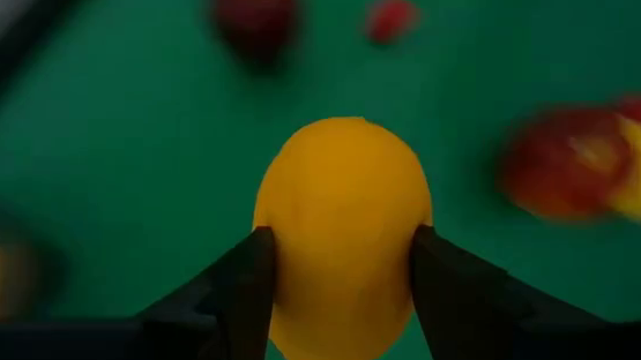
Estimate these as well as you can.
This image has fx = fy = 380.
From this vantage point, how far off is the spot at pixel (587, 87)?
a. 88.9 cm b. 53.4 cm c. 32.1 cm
c.
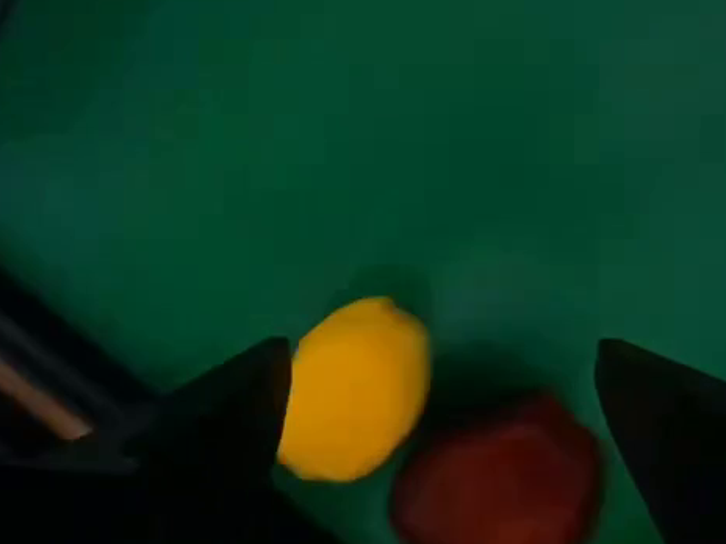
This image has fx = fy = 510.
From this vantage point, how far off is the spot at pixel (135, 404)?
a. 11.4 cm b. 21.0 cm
b.
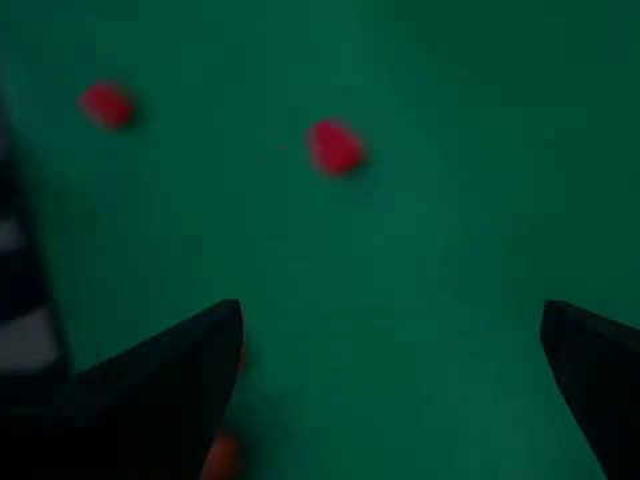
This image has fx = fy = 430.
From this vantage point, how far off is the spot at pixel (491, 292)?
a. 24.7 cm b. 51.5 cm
a.
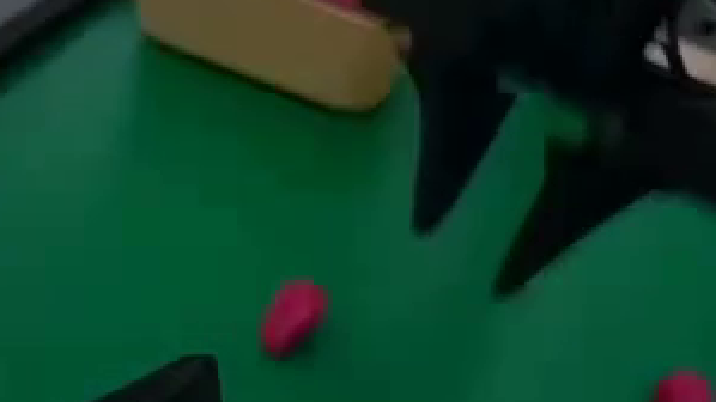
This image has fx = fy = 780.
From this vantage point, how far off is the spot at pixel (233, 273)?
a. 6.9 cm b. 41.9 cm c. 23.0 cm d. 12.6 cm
b.
